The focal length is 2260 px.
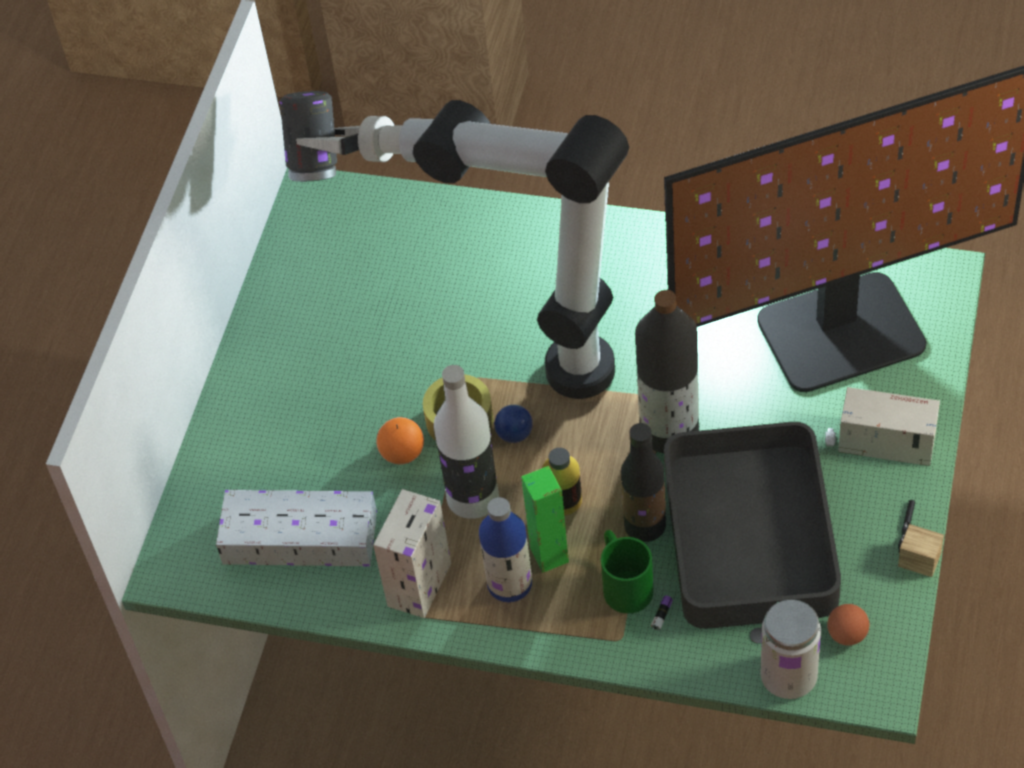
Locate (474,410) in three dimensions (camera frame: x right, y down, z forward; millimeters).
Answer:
(-52, 36, 3102)

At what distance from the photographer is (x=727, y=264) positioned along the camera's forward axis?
3180mm

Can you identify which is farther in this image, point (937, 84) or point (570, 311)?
point (937, 84)

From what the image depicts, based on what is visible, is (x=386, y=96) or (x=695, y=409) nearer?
(x=695, y=409)

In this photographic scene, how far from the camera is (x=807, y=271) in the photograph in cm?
325.6

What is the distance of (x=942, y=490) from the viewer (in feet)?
10.607

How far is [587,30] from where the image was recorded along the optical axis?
4.793 m

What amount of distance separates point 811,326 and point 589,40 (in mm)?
1533

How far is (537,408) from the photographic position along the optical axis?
3.370 meters

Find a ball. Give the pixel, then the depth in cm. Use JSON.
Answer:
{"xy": [513, 423], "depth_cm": 329.3}

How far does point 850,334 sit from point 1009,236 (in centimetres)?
109.9

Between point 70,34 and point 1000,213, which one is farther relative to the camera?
point 70,34

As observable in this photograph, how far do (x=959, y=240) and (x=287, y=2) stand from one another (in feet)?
5.599

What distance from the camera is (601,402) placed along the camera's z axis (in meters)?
3.367

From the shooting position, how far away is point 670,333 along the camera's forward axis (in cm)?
310.1

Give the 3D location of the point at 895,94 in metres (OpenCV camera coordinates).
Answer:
(0.785, -0.592, 4.618)

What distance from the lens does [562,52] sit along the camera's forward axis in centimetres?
476.0

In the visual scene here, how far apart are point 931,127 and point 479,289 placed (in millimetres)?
781
